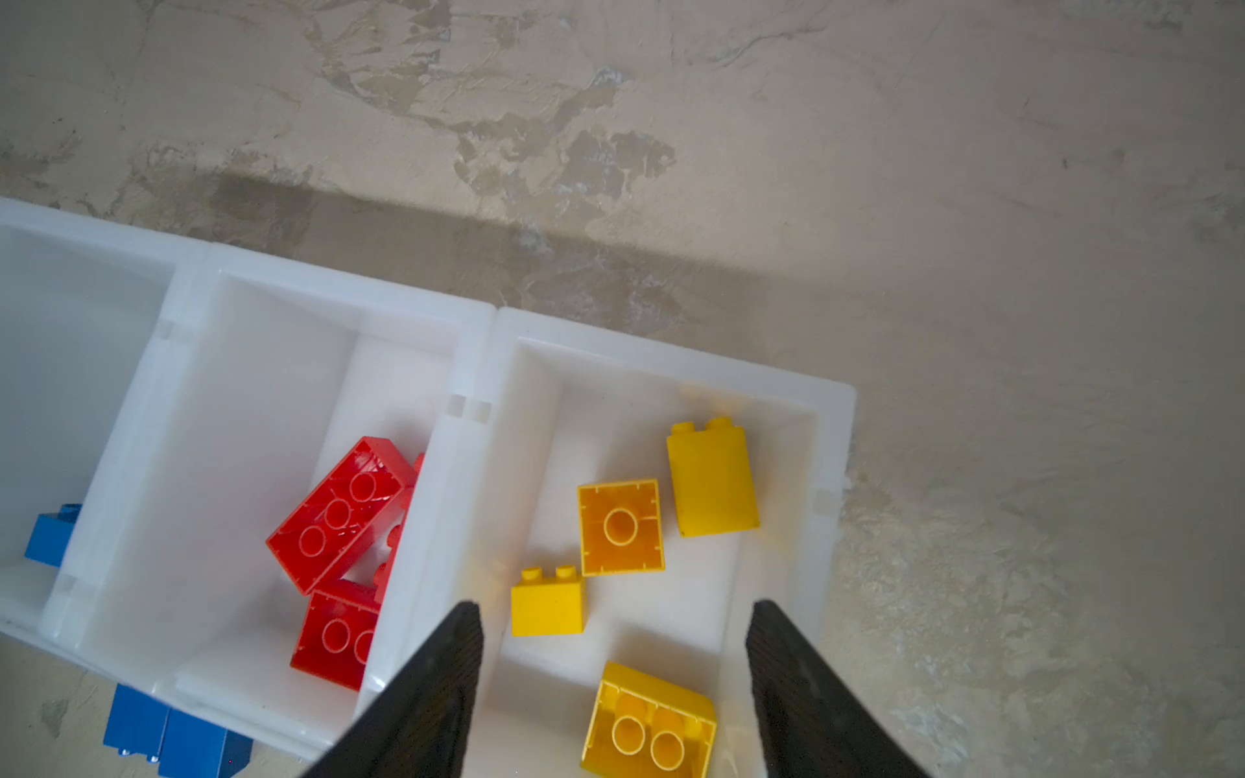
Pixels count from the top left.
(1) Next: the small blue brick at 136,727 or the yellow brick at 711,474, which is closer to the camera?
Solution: The yellow brick is in front.
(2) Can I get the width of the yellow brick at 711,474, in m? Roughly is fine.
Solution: That'd be about 0.03 m.
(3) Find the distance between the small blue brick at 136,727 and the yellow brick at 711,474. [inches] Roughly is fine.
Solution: Close to 12 in.
